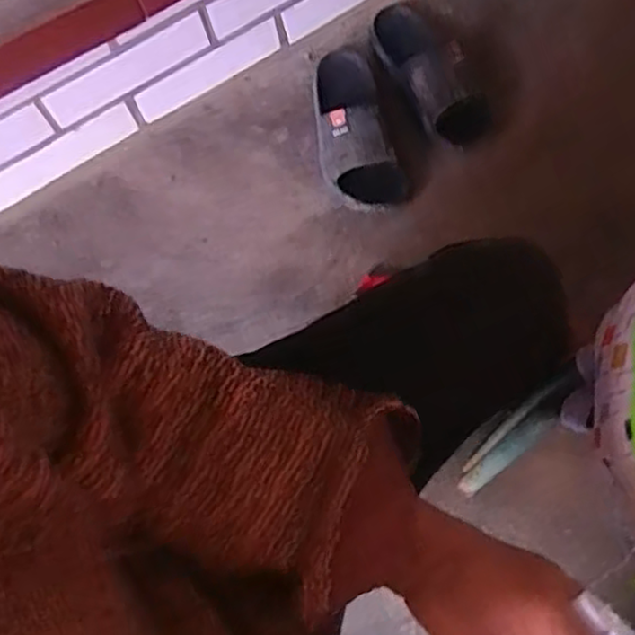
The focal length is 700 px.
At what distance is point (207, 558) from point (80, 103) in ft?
2.537

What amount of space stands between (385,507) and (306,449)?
0.160 feet

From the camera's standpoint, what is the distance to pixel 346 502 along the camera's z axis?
0.341 metres

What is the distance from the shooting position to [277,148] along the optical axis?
3.394 feet

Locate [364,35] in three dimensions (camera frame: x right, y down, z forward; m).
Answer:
(0.072, -0.415, 1.059)

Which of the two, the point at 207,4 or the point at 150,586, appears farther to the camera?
the point at 207,4

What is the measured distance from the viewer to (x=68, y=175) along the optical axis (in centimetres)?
103.7

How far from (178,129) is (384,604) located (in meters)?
0.708

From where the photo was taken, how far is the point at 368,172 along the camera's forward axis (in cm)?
93.8

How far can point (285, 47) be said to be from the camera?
1.080 m

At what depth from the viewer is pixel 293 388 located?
0.393 meters

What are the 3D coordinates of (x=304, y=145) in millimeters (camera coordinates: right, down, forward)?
(-16, -248, 1033)

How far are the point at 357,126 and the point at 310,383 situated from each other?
0.600m

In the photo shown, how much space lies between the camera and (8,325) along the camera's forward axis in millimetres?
297

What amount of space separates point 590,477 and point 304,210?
51.7 centimetres

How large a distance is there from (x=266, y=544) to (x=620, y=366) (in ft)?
0.789

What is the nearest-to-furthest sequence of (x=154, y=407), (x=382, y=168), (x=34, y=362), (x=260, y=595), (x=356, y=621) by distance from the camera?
(x=34, y=362) → (x=154, y=407) → (x=260, y=595) → (x=356, y=621) → (x=382, y=168)

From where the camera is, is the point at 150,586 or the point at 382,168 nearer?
the point at 150,586

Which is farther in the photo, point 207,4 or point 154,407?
point 207,4

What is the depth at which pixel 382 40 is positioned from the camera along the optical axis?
1.036 metres

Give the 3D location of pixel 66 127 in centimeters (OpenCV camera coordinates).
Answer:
(-33.0, -25.0, 97.8)

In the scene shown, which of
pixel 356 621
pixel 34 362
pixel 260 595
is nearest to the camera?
pixel 34 362

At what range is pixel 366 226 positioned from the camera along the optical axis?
0.951 metres
